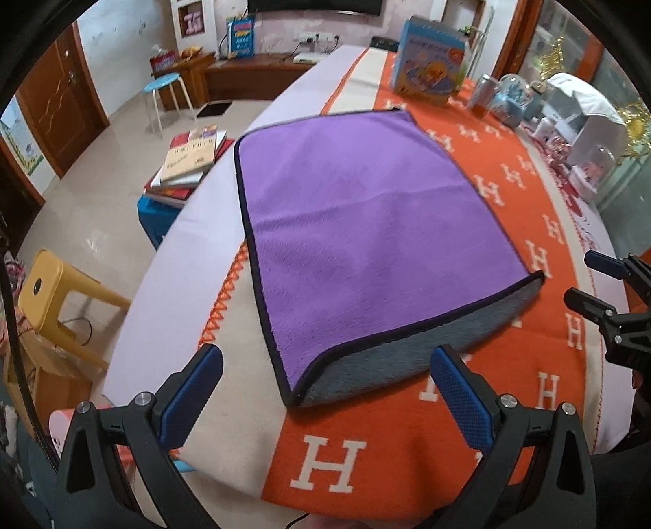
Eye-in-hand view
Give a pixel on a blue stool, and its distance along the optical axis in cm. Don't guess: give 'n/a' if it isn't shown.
(157, 215), 57 centimetres
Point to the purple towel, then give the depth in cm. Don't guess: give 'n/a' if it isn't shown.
(366, 228), 23 centimetres
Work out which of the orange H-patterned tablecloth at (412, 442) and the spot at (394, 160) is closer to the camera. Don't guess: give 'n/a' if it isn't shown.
orange H-patterned tablecloth at (412, 442)
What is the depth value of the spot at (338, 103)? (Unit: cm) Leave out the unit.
36
